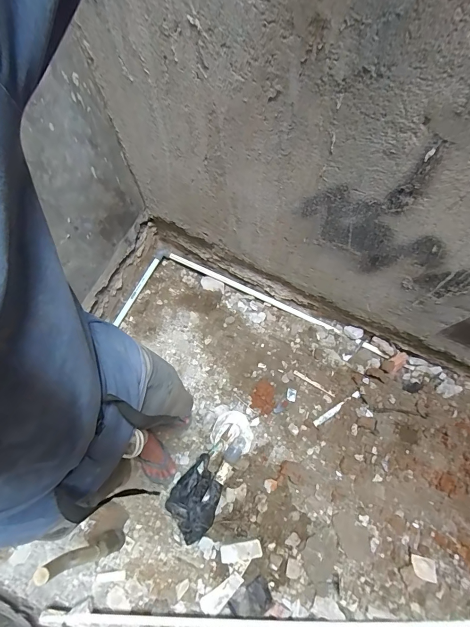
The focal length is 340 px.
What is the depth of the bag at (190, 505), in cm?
125.5
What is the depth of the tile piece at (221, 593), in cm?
120.3
